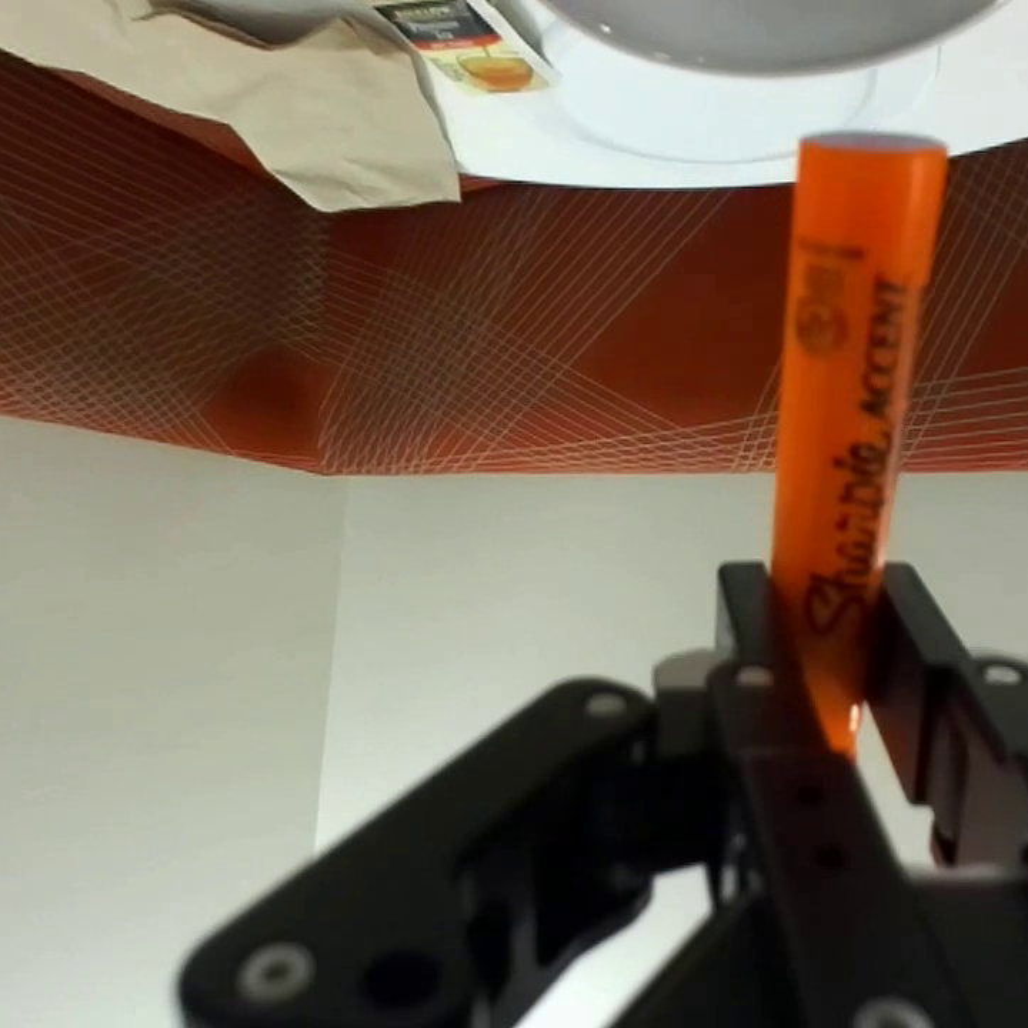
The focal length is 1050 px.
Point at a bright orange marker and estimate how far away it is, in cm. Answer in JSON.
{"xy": [873, 176], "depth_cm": 12.7}
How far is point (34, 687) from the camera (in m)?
1.339
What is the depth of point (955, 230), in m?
1.041
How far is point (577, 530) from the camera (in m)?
1.553
